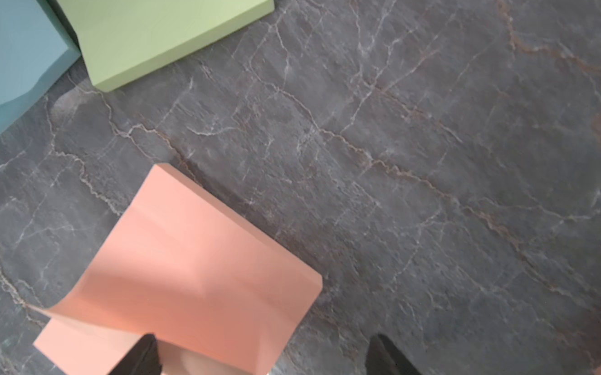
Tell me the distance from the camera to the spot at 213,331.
Roughly 4.5 inches

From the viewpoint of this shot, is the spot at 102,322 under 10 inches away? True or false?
True

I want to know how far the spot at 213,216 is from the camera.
Roughly 4.6 inches

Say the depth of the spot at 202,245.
Roughly 4.5 inches

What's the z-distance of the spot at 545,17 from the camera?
Roughly 5.1 inches

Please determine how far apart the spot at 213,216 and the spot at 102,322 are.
Roughly 2.3 inches

